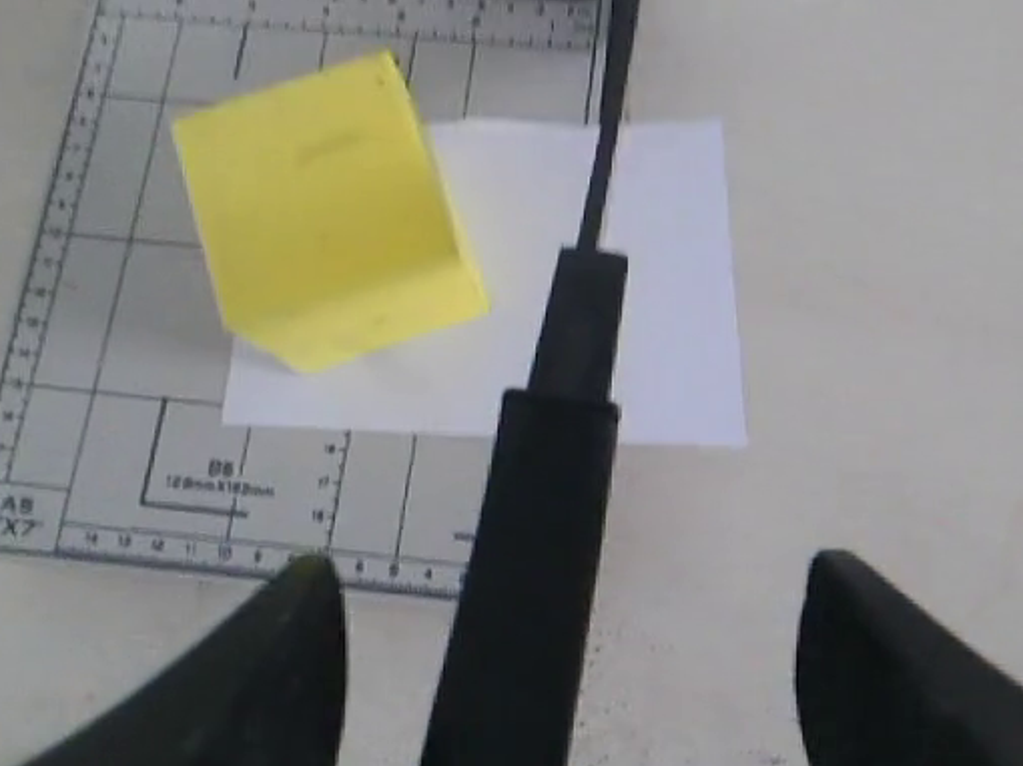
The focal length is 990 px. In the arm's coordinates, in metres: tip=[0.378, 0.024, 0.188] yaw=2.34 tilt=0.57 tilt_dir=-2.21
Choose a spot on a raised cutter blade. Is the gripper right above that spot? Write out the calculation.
Raised cutter blade: at (542, 484)
Where the gripper would land: (623, 591)
Gap right in the image ≈ -0.006 m
Gap up in the image ≈ 0.018 m
Image right, in the arm's axes = (cos(yaw), sin(yaw)) = (cos(2.34), sin(2.34)) = (-0.696, 0.718)
Image up, in the arm's axes = (-sin(yaw), cos(yaw)) = (-0.718, -0.696)
Move = gap right × image right + gap up × image up = -0.006 × (-0.696, 0.718) + 0.018 × (-0.718, -0.696) = (-0.009, -0.017) m
New position = tip + move = (0.378, 0.024) + (-0.009, -0.017) = (0.369, 0.007) m
Length of the move = √((-0.009)² + (-0.017)²) = 0.019 m
Lined up (within 0.02 m)? 0.019 < 0.02, so yes
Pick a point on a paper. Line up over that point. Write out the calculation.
Paper: at (670, 303)
Where the gripper would land: (623, 591)
Gap right in the image ≈ 0.015 m
Gap up in the image ≈ 0.096 m
Image right, in the arm's axes = (cos(yaw), sin(yaw)) = (cos(2.34), sin(2.34)) = (-0.696, 0.718)
Image up, in the arm's axes = (-sin(yaw), cos(yaw)) = (-0.718, -0.696)
Move = gap right × image right + gap up × image up = 0.015 × (-0.696, 0.718) + 0.096 × (-0.718, -0.696) = (-0.079, -0.056) m
New position = tip + move = (0.378, 0.024) + (-0.079, -0.056) = (0.299, -0.032) m
Length of the move = √((-0.079)² + (-0.056)²) = 0.097 m
Lined up to begin with (within 0.02 m)? 0.097 ≥ 0.02, so no
